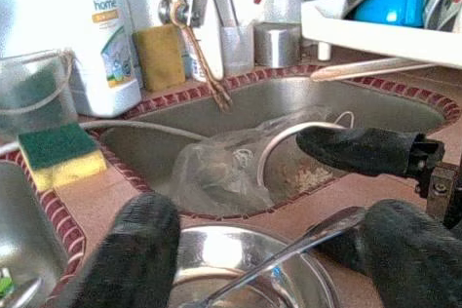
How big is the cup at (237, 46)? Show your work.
Actual size ≈ 7.5 cm
Endpoints: (236, 26), (240, 73)
Size in the image = √((240 − 236)² + (73 − 26)²) = 47 px
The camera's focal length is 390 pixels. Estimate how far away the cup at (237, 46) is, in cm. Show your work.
Depth = focal length × actual size ÷ size in the image = 390 × 7.5 ÷ 47 = 62.2 cm
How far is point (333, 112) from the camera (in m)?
0.657
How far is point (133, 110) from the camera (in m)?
0.555
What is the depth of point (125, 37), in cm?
51.4
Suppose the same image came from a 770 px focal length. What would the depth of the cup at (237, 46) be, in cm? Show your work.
Depth = focal length × actual size ÷ size in the image = 770 × 7.5 ÷ 47 = 122.9 cm
